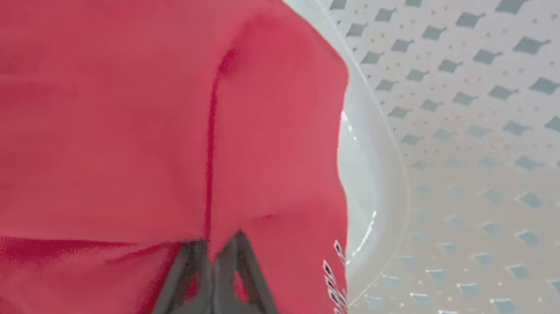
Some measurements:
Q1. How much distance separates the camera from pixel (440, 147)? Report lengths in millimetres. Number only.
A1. 176

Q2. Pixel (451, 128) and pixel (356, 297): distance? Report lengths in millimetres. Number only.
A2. 69

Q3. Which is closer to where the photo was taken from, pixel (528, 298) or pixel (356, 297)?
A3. pixel (528, 298)

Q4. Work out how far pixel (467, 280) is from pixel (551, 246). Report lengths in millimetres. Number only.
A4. 26

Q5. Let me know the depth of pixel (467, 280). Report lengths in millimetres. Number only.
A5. 162

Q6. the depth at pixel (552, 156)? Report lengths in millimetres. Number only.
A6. 149

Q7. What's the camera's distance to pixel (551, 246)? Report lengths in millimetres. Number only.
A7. 149

